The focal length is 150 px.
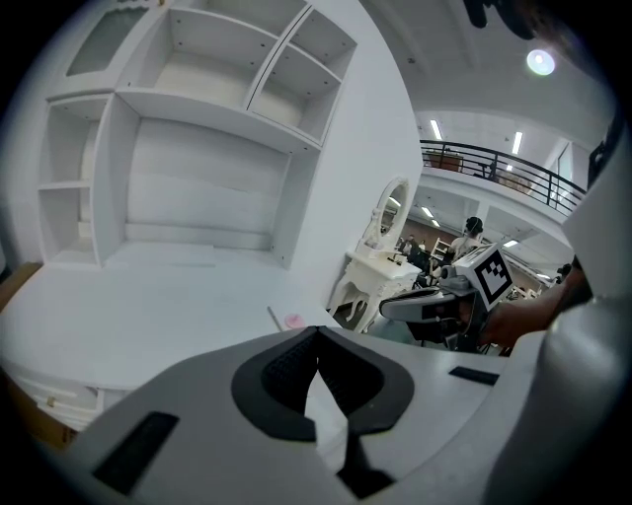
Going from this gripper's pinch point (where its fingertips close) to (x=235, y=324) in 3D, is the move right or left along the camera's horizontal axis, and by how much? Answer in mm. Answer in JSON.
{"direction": "left", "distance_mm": 191}

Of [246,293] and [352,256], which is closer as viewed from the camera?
[246,293]

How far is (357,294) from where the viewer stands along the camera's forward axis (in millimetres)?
1507

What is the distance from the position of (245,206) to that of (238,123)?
14.10 inches

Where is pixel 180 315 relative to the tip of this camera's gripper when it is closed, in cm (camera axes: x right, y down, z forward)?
(-31.5, 8.8, 14.9)

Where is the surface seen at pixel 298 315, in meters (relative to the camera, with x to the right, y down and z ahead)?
(-0.045, 0.177, 0.408)

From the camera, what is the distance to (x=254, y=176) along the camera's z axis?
2.019 ft

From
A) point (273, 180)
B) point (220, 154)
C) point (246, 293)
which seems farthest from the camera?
point (273, 180)

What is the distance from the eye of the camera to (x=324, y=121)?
18.12 inches

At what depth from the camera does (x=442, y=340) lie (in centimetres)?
16.4

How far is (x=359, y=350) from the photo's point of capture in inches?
2.65

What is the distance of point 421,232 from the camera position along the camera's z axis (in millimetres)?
4883

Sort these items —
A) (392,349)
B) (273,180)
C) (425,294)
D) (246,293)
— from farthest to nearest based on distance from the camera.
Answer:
(273,180) > (246,293) > (425,294) > (392,349)

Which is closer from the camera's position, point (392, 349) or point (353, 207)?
point (392, 349)

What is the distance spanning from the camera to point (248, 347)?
0.070 metres

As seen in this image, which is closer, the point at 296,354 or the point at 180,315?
the point at 296,354

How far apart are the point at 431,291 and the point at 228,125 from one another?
0.741 meters

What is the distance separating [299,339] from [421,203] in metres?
5.886

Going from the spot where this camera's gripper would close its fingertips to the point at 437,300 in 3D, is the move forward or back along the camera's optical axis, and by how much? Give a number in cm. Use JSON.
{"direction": "forward", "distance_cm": 5.0}

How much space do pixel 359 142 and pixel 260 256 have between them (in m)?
0.980

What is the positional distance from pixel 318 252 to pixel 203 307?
32.74 inches

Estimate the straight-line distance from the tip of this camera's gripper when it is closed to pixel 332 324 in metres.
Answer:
0.337

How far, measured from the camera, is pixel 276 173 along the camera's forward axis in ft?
2.191

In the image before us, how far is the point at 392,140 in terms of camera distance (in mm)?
1033

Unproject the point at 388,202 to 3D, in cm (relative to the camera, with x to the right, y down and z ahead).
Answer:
(78.3, -53.8, 143.4)

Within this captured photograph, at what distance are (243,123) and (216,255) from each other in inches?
19.93

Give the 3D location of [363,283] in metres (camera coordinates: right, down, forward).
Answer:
(0.400, 0.244, 1.158)
